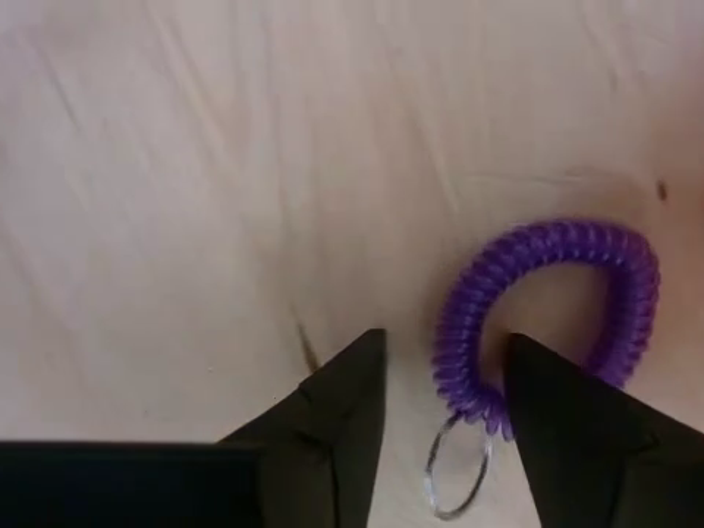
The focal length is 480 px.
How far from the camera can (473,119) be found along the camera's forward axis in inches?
4.35

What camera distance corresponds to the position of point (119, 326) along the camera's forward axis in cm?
13.3

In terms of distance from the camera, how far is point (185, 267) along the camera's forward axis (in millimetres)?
131

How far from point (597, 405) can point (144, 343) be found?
11.4 cm

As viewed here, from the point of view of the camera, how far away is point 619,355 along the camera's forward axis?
0.11 m

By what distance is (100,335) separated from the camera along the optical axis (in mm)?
134

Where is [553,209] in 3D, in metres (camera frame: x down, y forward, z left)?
(-0.013, 0.112, -0.049)

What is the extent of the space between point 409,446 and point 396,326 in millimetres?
34

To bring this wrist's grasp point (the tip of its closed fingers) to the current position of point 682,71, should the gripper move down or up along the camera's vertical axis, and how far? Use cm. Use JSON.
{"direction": "up", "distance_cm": 6.7}

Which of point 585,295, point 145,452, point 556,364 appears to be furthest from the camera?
point 585,295

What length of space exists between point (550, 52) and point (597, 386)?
0.08 metres

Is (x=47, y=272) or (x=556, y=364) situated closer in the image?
(x=556, y=364)

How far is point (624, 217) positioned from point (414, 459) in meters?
0.08

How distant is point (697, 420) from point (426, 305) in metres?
0.08

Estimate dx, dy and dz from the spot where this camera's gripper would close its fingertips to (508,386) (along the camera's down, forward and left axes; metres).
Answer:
(0.006, -0.009, -0.013)

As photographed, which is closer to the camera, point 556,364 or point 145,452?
point 145,452

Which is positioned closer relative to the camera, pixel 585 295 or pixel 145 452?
pixel 145 452

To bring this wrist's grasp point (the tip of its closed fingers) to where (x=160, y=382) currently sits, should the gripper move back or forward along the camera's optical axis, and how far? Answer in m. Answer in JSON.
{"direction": "forward", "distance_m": 0.027}

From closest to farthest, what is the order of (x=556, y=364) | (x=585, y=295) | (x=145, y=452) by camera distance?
(x=145, y=452)
(x=556, y=364)
(x=585, y=295)

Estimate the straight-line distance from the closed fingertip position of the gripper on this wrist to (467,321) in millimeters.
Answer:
10

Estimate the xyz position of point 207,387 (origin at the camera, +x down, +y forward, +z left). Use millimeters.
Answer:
(34, 135, 40)

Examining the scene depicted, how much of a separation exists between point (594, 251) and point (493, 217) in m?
0.03

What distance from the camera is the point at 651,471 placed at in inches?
2.01

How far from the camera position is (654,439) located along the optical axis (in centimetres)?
5.8

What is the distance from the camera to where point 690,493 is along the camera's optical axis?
0.04 meters

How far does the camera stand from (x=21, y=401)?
5.40 inches

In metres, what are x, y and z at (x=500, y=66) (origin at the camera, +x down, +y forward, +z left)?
(-0.046, 0.109, -0.035)
